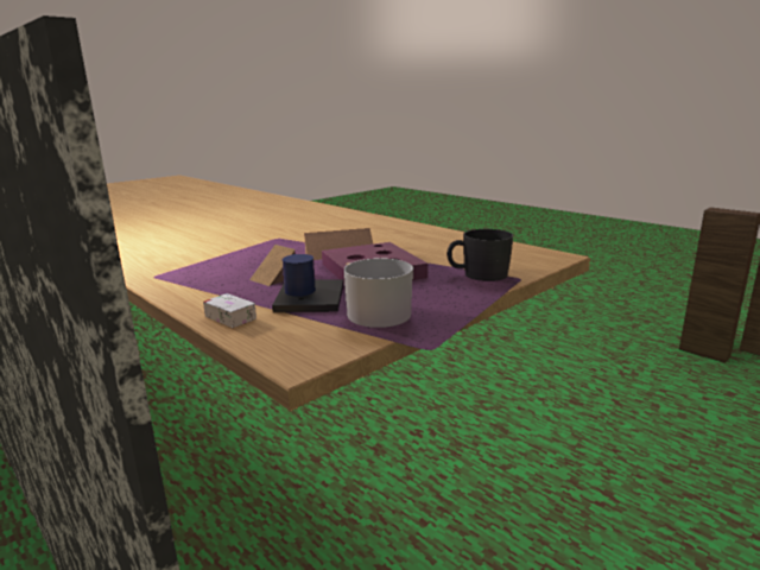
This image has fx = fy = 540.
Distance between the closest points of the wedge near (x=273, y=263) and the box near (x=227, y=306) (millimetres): 110
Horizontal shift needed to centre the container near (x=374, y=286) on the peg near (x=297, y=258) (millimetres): 149
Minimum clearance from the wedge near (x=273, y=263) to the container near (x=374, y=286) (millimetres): 187
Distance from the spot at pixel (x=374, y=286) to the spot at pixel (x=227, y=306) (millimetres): 218
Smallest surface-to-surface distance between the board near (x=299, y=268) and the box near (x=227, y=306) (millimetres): 29
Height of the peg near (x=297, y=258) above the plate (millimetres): 55
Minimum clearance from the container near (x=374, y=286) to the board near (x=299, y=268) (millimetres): 16
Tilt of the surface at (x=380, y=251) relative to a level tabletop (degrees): 3
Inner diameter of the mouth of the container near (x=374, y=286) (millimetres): 97
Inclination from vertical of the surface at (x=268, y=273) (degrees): 51
